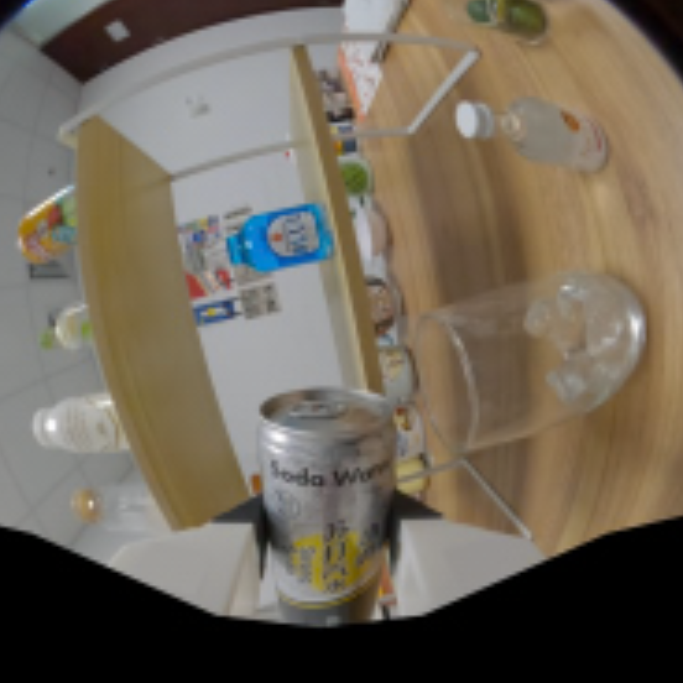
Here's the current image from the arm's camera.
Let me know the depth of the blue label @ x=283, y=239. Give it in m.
0.187
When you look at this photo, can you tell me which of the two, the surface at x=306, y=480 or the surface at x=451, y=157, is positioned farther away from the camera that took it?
surface at x=451, y=157
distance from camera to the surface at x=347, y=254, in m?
0.180
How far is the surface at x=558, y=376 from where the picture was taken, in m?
0.105
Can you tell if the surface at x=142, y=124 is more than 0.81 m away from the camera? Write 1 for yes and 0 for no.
1
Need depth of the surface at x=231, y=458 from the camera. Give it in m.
0.374
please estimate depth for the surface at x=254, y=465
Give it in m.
1.979
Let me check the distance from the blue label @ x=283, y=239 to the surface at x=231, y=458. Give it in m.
0.299
